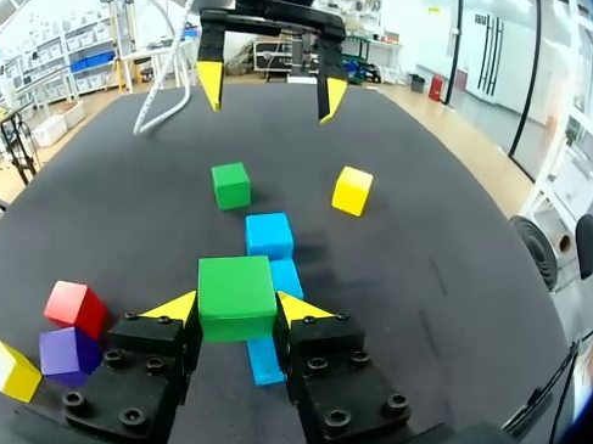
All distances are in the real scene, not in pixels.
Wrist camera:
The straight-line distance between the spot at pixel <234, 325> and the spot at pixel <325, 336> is 0.039 meters.
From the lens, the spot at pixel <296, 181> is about 0.271 meters away.
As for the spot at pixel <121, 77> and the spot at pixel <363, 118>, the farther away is the spot at pixel <121, 77>.
